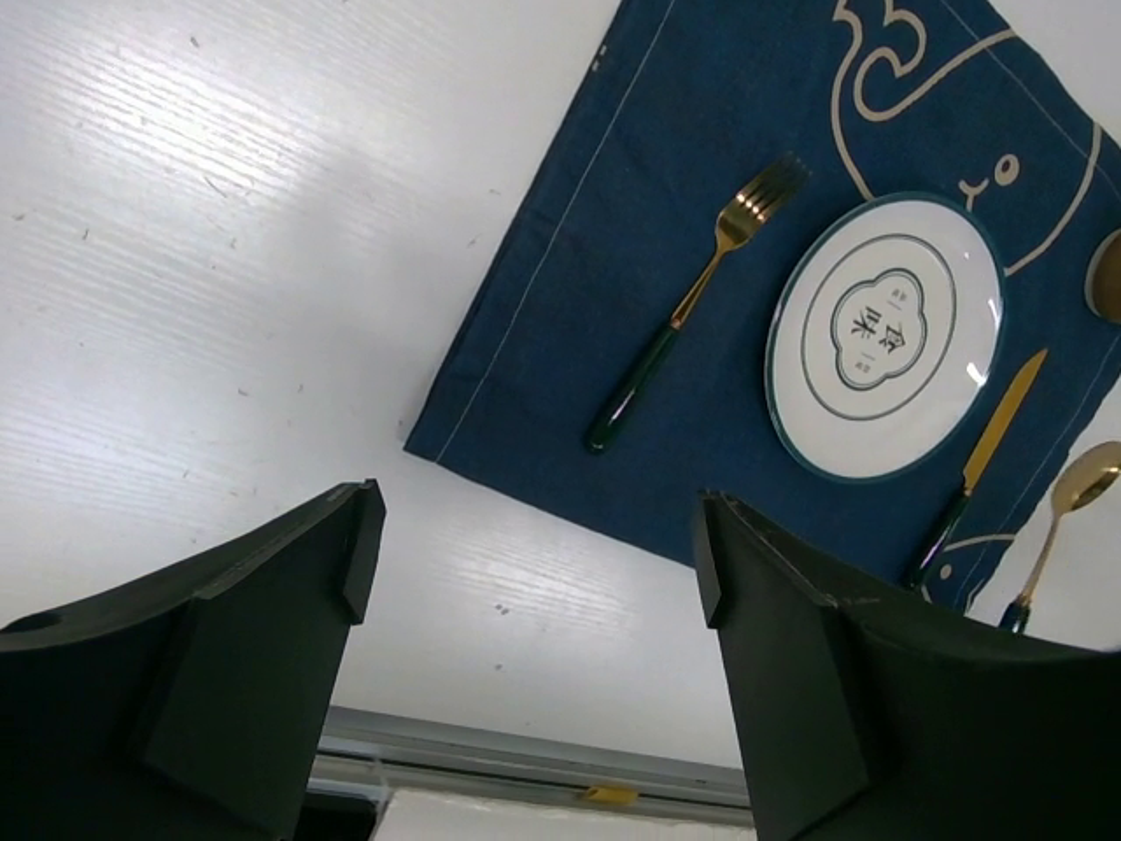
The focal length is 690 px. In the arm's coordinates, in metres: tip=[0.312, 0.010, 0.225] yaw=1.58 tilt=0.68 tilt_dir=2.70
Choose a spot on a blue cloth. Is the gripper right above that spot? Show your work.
Blue cloth: at (908, 95)
Going straight down, the gripper lands at: (408, 348)
Offset right in the image ≈ 0.285 m
Offset up in the image ≈ 0.133 m
Image right, in the arm's axes = (cos(yaw), sin(yaw)) = (cos(1.58), sin(1.58)) = (-0.009, 1.000)
Image up, in the arm's axes = (-sin(yaw), cos(yaw)) = (-1.000, -0.009)
Move = offset right * image right + offset up * image up = 0.285 * (-0.009, 1.000) + 0.133 * (-1.000, -0.009) = (-0.136, 0.284) m
New position = tip + move = (0.312, 0.010) + (-0.136, 0.284) = (0.176, 0.294) m
Length of the move = sqrt((-0.136)^2 + 0.284^2) = 0.315 m
Lined up (within 0.02 m)? 0.315 >= 0.02, so no
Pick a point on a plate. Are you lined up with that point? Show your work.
Plate: at (885, 328)
Going straight down, the gripper lands at: (408, 348)
Offset right in the image ≈ 0.292 m
Offset up in the image ≈ -0.001 m
Image right, in the arm's axes = (cos(yaw), sin(yaw)) = (cos(1.58), sin(1.58)) = (-0.009, 1.000)
Image up, in the arm's axes = (-sin(yaw), cos(yaw)) = (-1.000, -0.009)
Move = offset right * image right + offset up * image up = 0.292 * (-0.009, 1.000) + (-0.001) * (-1.000, -0.009) = (-0.002, 0.292) m
New position = tip + move = (0.312, 0.010) + (-0.002, 0.292) = (0.310, 0.302) m
Length of the move = sqrt((-0.002)^2 + 0.292^2) = 0.292 m
Lined up (within 0.02 m)? 0.292 >= 0.02, so no
